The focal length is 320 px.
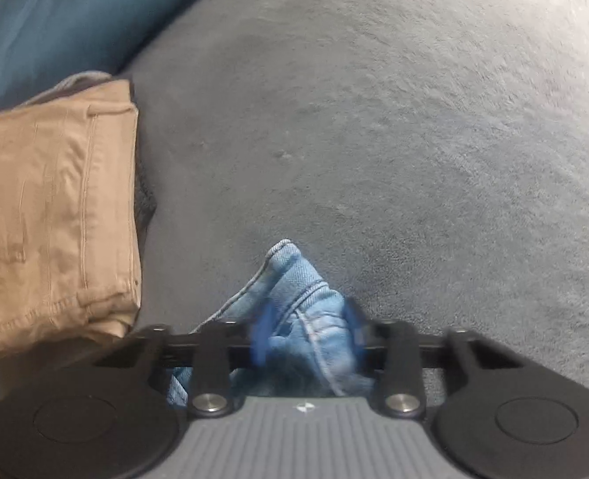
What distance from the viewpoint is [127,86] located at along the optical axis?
0.907 feet

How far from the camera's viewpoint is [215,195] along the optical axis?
225 mm

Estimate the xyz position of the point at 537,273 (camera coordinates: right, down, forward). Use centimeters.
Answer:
(11.9, 1.8, 12.7)

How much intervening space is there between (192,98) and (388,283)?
0.799 feet

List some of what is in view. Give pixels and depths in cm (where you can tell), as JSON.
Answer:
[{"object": "blue pillow", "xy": [58, 25]}, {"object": "jeans", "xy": [294, 276], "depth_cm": 15.4}]

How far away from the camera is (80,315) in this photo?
0.205 meters

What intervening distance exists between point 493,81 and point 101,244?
30.2 cm

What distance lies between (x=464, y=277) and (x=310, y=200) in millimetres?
98

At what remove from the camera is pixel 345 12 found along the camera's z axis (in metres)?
0.240

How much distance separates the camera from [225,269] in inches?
7.95

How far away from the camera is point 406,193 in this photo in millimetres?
169

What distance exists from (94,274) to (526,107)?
0.318 metres

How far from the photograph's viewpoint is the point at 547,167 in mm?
139

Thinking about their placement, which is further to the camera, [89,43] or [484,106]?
[89,43]

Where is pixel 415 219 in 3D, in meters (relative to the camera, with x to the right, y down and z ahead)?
(0.064, -0.011, 0.163)

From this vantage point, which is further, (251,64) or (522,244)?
(251,64)

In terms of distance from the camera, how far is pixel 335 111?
0.206 meters

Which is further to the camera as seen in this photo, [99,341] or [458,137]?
[99,341]
